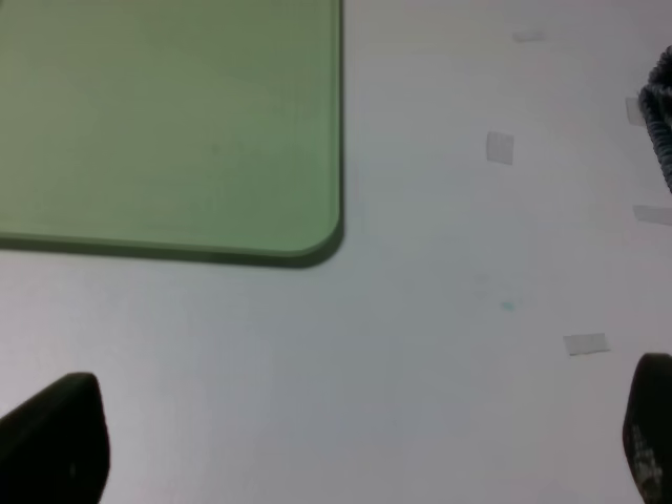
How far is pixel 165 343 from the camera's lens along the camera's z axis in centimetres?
37.5

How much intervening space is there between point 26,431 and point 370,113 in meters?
0.431

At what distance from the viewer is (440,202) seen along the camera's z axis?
459 mm

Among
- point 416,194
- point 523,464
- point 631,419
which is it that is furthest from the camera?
point 416,194

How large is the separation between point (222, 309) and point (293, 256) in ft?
0.190

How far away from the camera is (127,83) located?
0.481 metres

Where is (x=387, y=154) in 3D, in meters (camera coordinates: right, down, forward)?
(0.035, -0.076, 0.480)

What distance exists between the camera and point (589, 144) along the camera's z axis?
505 millimetres

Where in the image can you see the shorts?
(662, 116)

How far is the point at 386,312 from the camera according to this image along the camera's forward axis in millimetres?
403

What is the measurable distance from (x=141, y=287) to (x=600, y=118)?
381mm

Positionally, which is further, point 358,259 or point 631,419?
point 358,259

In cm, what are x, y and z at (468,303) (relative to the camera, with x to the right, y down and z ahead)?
(8.3, 3.1, 41.3)

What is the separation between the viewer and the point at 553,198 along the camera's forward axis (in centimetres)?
47.0

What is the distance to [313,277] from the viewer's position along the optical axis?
16.21 inches

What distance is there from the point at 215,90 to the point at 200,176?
0.085 m

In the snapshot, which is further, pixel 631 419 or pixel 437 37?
pixel 437 37

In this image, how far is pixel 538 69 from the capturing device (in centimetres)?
54.9
